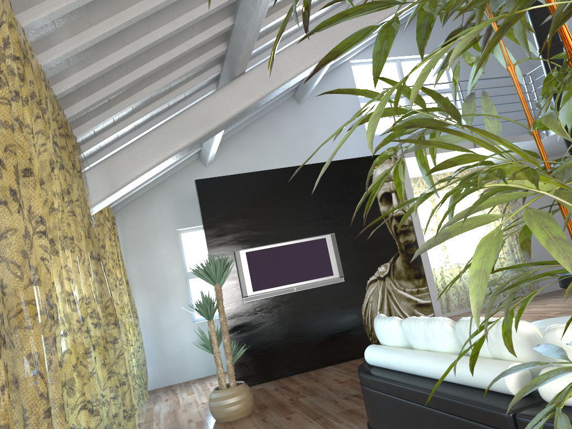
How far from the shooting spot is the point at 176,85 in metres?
4.81

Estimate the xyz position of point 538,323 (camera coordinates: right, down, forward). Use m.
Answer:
(2.12, 0.92, 4.16)

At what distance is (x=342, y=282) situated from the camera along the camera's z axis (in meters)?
6.44

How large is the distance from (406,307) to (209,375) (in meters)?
3.11

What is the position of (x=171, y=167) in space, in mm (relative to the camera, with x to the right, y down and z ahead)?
(-1700, -699, 7335)

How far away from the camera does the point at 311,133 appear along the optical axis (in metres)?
8.56

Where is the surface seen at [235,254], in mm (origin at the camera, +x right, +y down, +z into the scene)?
(-624, 493, 6116)

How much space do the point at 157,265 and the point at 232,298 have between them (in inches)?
77.9

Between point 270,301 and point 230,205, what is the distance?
131 cm

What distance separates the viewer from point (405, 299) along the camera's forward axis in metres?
6.61

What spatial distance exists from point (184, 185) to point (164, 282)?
1551mm

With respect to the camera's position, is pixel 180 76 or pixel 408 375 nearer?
pixel 408 375

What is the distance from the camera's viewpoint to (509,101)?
31.9 ft

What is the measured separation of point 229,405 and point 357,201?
3290mm

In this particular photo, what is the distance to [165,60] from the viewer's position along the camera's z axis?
4029 millimetres

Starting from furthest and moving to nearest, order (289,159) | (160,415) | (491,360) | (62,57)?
(289,159) > (160,415) > (62,57) > (491,360)

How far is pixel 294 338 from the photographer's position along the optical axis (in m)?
6.16

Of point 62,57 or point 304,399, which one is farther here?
point 304,399

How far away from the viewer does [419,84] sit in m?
0.52

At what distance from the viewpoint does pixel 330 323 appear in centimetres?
630

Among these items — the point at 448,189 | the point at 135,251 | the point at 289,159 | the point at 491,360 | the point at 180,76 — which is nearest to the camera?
the point at 491,360

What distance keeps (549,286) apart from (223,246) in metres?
6.48

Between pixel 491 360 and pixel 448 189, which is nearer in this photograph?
pixel 491 360
